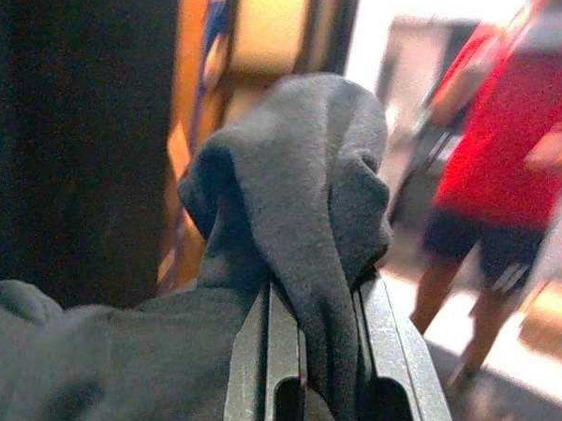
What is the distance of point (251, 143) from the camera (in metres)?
0.097

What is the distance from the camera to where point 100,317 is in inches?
4.30

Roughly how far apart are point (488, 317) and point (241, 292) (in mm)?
1262

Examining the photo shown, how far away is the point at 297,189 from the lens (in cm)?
8.7

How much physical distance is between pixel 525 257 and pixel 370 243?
1150 mm

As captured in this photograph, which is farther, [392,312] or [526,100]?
[526,100]

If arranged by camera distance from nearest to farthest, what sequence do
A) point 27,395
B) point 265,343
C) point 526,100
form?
point 265,343 → point 27,395 → point 526,100

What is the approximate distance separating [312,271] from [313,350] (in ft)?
0.051

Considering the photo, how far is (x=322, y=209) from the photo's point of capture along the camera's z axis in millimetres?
85

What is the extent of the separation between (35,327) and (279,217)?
8.1cm

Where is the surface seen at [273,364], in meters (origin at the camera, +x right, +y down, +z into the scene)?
(-0.001, 0.028, 0.068)

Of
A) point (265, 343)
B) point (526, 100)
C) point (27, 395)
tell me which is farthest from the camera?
point (526, 100)

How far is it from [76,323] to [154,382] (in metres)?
0.036

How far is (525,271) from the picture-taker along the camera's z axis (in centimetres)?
104.2

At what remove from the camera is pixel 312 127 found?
0.333ft

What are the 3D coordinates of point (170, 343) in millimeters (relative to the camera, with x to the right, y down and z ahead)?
(-28, 34, 96)

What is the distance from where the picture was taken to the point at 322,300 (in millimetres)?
76

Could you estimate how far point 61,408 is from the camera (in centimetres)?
8.9

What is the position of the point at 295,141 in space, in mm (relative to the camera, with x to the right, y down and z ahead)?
(4, -18, 97)

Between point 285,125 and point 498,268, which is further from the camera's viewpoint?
point 498,268

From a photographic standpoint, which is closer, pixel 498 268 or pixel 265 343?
pixel 265 343

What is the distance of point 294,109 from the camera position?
108 mm
